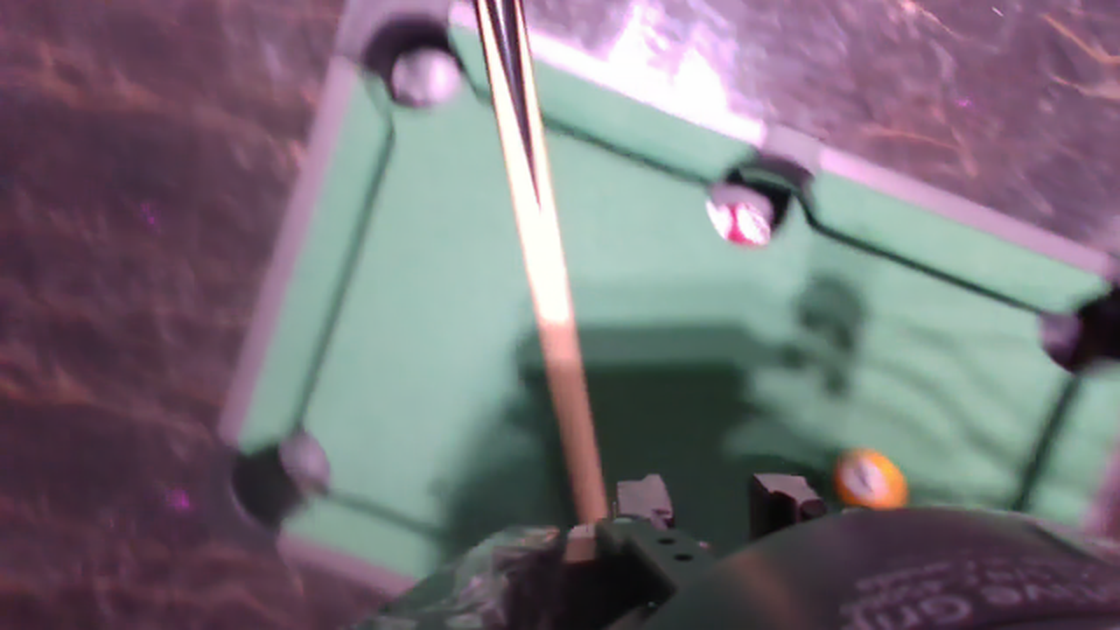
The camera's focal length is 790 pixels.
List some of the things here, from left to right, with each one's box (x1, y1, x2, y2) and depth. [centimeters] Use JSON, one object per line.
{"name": "wooden cue stick", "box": [476, 0, 609, 523], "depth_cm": 29.6}
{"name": "orange billiard ball", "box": [835, 448, 908, 509], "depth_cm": 31.6}

